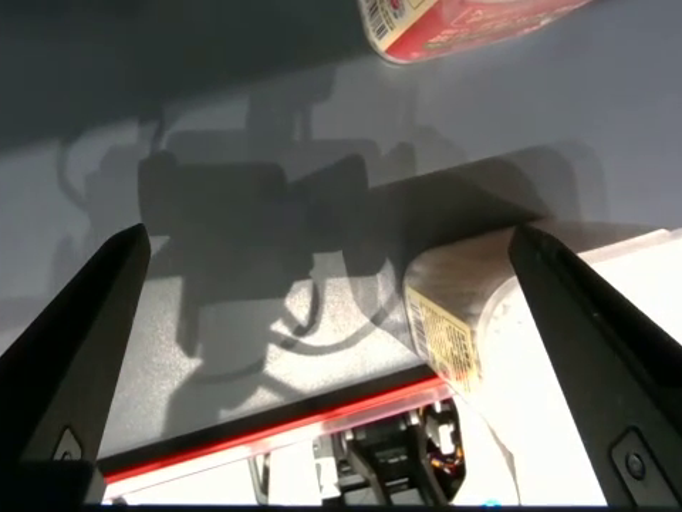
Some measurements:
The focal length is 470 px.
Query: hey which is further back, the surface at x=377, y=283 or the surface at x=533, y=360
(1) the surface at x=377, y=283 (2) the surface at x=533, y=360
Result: 1
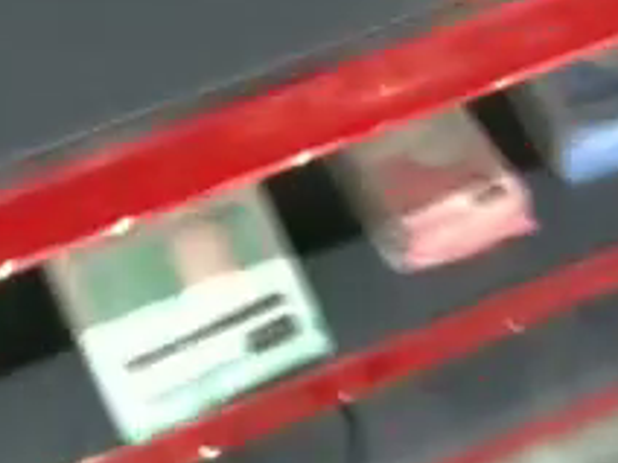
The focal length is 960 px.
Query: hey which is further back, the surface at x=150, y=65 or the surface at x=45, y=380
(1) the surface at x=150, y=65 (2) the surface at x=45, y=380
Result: 2
